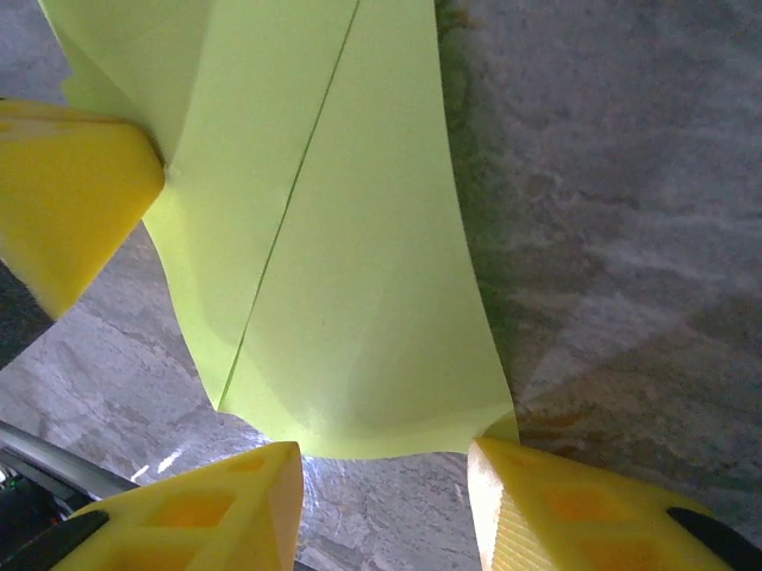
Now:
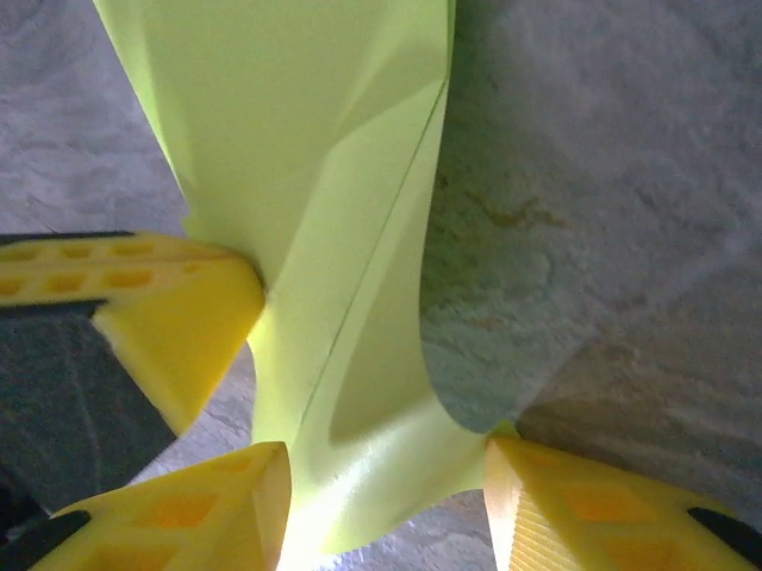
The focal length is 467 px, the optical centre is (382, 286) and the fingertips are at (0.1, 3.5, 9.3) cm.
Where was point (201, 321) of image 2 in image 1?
[80, 187]
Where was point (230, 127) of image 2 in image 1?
out of view
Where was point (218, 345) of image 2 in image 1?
[104, 220]
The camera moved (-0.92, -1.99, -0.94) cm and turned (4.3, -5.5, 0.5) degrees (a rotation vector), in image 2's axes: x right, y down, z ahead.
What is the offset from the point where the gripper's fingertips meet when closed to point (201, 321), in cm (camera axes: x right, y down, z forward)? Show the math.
In image 1: (80, 187)
Lens distortion: small
Corrected for the turn = (80, 187) rotated by (-4.3, 5.5, -0.5) degrees = (143, 230)
Parallax in y = 230 - 321 = -91 px
Pixels from centre = 230 - 286 = -56 px
Depth = (focal length * move down - pixels from centre * move ahead) / parallax = (467 * (-1.99) - (-56) * (-0.94)) / (-91) = (-929.33 - 52.64) / (-91) = -981.97 / (-91) = 10.8 cm
Right of the camera = (x - centre x) * depth / focal length = (201 - 382) * 10.8 / 467 = -4.2 cm
Down from the camera = (y - centre y) * depth / focal length = (321 - 286) * 10.8 / 467 = 0.8 cm
From the fingertips = (right, down, depth) - fingertips = (-4.2, 0.8, 10.8) - (0.1, 3.5, 9.3) = (-4.3, -2.7, 1.5) cm
Between the fingers? no
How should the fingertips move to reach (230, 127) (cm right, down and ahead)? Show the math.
In image 1: out of view, so can't triangulate
Depth by eye ≈ 10.5 cm
Right of the camera = (x - centre x) * depth / focal length = (230 - 382) * 10.5 / 467 = -3.4 cm
Down from the camera = (y - centre y) * depth / focal length = (127 - 286) * 10.5 / 467 = -3.6 cm
From the fingertips = (right, down, depth) - fingertips = (-3.4, -3.6, 10.5) - (0.1, 3.5, 9.3) = (-3.5, -7.1, 1.2) cm
Between the fingers? no
